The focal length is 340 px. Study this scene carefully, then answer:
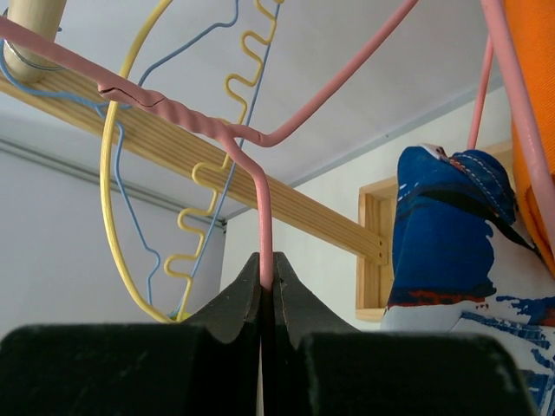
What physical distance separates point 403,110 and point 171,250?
0.724 metres

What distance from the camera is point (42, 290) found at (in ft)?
2.498

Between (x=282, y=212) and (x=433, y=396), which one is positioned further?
(x=282, y=212)

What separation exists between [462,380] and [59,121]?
866mm

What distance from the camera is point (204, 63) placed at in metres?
0.575

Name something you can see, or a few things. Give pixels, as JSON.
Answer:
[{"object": "pink hanger", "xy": [264, 217]}]

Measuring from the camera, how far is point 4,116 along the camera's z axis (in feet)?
2.337

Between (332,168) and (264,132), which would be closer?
(264,132)

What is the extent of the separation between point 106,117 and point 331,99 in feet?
1.419

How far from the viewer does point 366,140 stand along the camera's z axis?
28.52 inches

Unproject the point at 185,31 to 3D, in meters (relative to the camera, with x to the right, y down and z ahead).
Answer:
(-0.143, -0.278, 0.523)

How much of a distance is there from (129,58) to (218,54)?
1.009ft

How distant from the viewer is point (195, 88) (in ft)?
2.052

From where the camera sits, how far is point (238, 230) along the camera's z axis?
1008 millimetres

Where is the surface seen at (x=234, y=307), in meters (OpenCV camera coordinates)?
(-0.011, 0.024, 0.084)

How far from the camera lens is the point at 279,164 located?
2.701ft

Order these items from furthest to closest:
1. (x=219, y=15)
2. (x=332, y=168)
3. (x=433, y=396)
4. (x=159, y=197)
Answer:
(x=159, y=197) → (x=332, y=168) → (x=219, y=15) → (x=433, y=396)

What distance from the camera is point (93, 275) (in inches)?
33.08
